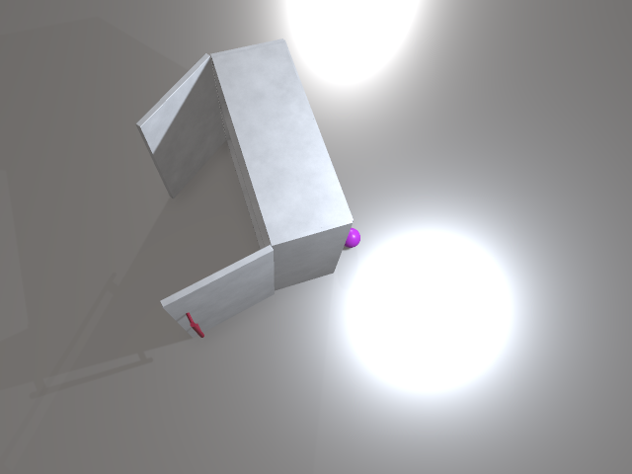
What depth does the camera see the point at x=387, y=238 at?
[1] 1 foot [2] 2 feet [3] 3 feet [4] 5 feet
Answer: [4]
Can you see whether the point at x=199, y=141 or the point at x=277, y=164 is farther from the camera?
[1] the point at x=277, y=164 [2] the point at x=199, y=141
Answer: [2]
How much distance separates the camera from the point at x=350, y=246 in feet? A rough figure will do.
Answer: 5 feet
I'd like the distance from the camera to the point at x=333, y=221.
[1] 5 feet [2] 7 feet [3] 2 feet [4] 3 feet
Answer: [4]
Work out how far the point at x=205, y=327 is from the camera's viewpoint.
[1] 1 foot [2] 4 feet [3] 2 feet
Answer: [2]
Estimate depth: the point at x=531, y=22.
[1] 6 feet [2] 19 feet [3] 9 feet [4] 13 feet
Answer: [1]
